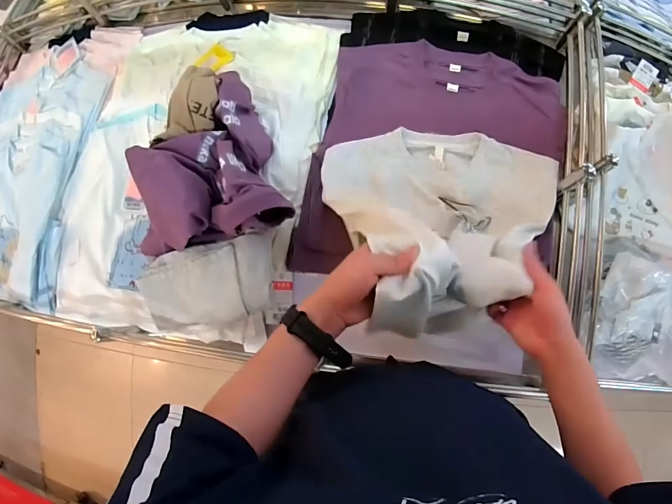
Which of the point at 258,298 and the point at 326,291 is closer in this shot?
the point at 326,291

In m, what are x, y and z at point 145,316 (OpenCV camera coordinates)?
(-0.362, 0.105, 0.724)

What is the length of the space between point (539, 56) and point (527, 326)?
0.625 m

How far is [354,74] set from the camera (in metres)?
0.770

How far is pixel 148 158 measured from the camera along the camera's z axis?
1.977 ft

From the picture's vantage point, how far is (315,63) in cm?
78.7

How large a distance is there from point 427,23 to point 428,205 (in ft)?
1.392

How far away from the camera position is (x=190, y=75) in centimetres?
67.9

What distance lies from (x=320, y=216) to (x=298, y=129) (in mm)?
175

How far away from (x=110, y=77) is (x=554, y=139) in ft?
3.247

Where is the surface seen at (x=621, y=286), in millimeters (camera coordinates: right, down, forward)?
(468, 44, 577)

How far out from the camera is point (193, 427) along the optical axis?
357 mm

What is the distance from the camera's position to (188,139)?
641 mm

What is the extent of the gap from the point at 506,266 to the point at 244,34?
28.95 inches

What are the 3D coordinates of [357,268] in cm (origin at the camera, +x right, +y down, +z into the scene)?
(2.2, 1.7, 42.6)

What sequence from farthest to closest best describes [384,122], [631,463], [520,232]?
1. [384,122]
2. [520,232]
3. [631,463]

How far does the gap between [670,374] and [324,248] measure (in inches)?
26.81

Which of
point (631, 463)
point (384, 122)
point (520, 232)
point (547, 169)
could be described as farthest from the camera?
point (384, 122)

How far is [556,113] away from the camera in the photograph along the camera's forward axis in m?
0.707

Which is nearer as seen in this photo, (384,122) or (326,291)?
(326,291)

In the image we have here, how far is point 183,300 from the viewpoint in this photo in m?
0.661

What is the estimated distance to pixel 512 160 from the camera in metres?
0.690

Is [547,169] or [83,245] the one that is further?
[83,245]
